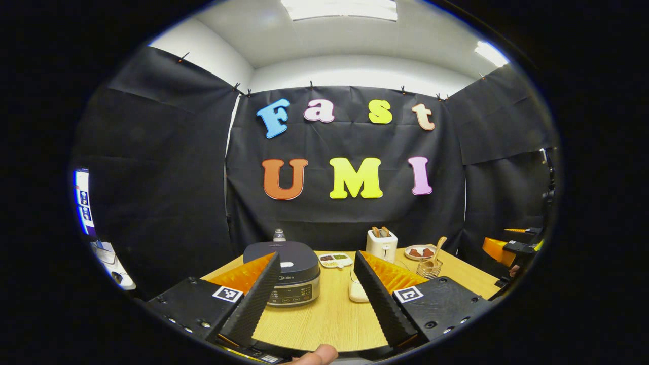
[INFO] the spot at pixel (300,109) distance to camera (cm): 106.8
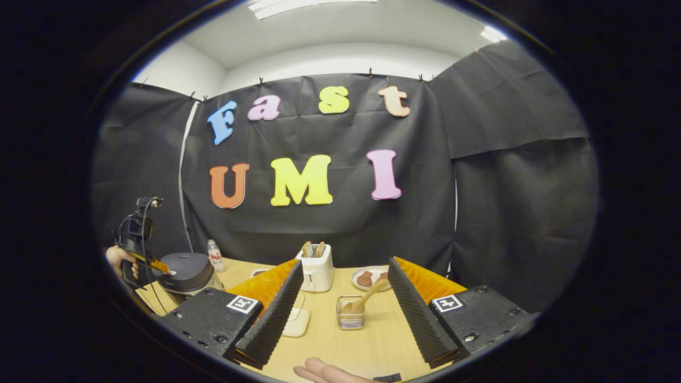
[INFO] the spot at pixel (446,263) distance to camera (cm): 90.3
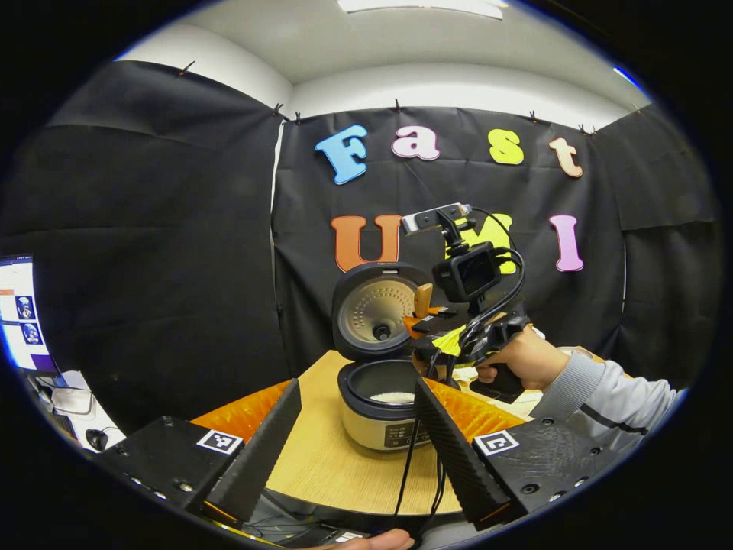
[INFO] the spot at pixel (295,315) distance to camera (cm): 102.5
